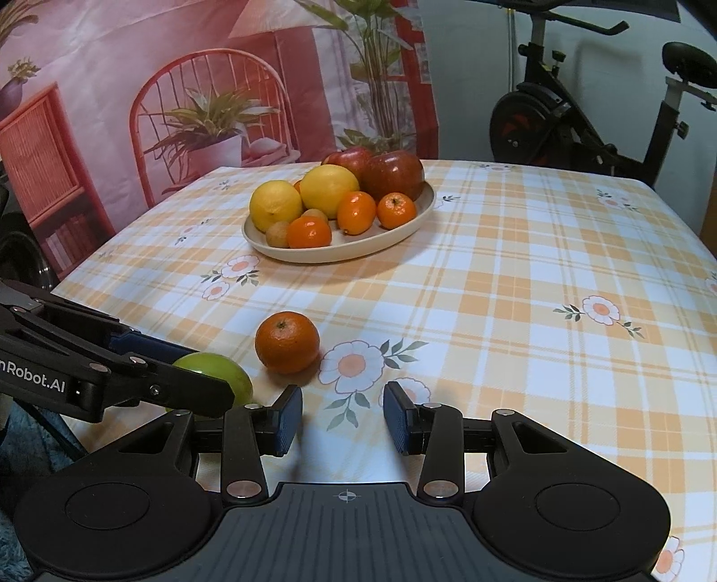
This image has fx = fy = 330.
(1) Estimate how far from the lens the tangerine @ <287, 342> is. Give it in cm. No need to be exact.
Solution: about 18 cm
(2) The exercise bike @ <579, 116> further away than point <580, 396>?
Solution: yes
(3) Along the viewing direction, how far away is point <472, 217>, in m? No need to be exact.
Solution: about 0.31 m
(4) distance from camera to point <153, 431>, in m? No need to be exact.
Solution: about 0.08 m
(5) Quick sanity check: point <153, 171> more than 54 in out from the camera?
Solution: no
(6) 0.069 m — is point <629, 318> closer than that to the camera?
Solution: no
